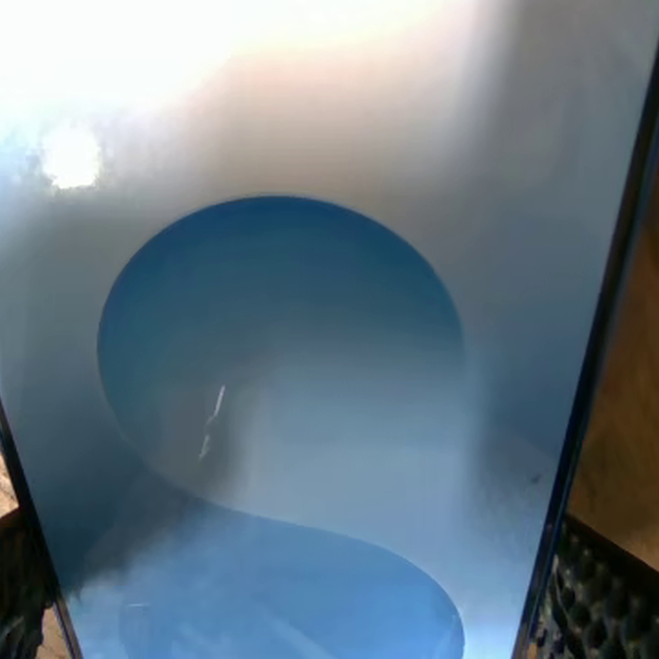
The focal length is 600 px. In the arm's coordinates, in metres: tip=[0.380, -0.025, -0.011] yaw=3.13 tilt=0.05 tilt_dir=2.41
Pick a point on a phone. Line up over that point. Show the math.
Phone: pixel (282, 202)
Going straight down, the gripper lands at: (287, 540)
Error right in the image ≈ -0.001 m
Error up in the image ≈ 0.056 m
Image right, in the arm's axes = (cos(yaw), sin(yaw)) = (cos(3.13), sin(3.13)) = (-1.000, 0.012)
Image up, in the arm's axes = (-sin(yaw), cos(yaw)) = (-0.012, -1.000)
Move = error right · image right + error up · image up = -0.001 · (-1.000, 0.012) + 0.056 · (-0.012, -1.000) = (0.000, -0.056) m
Goal = tip + move = (0.380, -0.025) + (0.000, -0.056) = (0.380, -0.081) m
Length of the move = √(0.000² + (-0.056)²) = 0.056 m
Lined up to begin with (within 0.02 m)? 0.056 ≥ 0.02, so no
